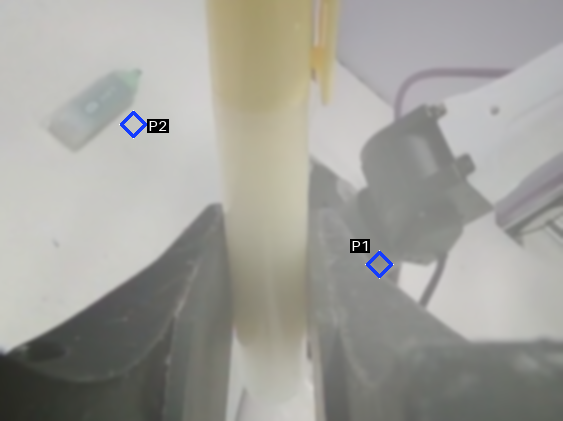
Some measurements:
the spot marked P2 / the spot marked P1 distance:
20.4 centimeters
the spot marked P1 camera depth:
51.7 centimeters
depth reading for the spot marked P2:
50.0 centimeters
